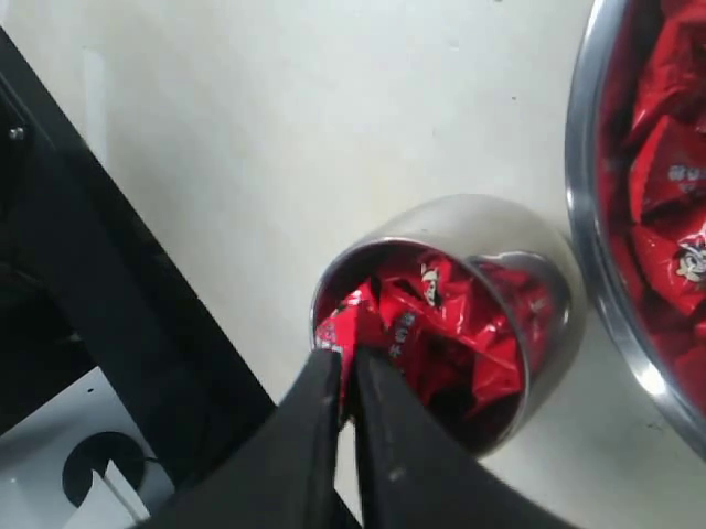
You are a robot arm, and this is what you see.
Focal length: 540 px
To touch the small steel cup at (491, 236), the robot must shift its gripper 4 cm right, 2 cm up and 5 cm forward.
From the end effector fingertips to the steel bowl at (623, 27) it is 12 cm.
